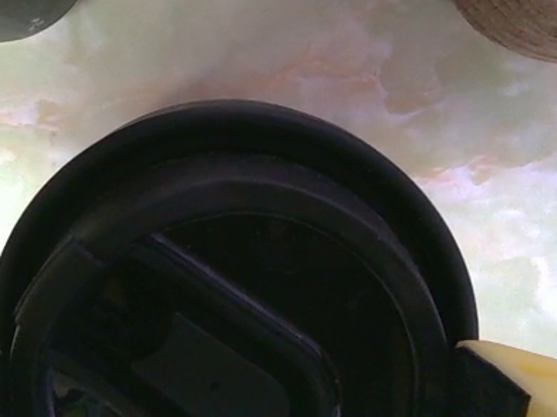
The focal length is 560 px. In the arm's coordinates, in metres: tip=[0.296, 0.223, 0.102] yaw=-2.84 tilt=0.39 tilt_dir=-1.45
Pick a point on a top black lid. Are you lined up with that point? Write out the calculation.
Top black lid: pixel (231, 241)
Where the gripper would land: (231, 373)
Offset right in the picture ≈ 0.000 m
Offset up in the picture ≈ 0.024 m
Picture right, in the arm's axes = (cos(yaw), sin(yaw)) = (cos(-2.84), sin(-2.84)) = (-0.955, -0.297)
Picture up, in the arm's axes = (-sin(yaw), cos(yaw)) = (0.297, -0.955)
Move = offset right × picture right + offset up × picture up = 0.000 × (-0.955, -0.297) + 0.024 × (0.297, -0.955) = (0.007, -0.023) m
Target = tip + move = (0.296, 0.223) + (0.007, -0.023) = (0.303, 0.200) m
Distance to move = √(0.007² + (-0.023)²) = 0.024 m
Lined up (within 0.02 m)? 0.024 ≥ 0.02, so no
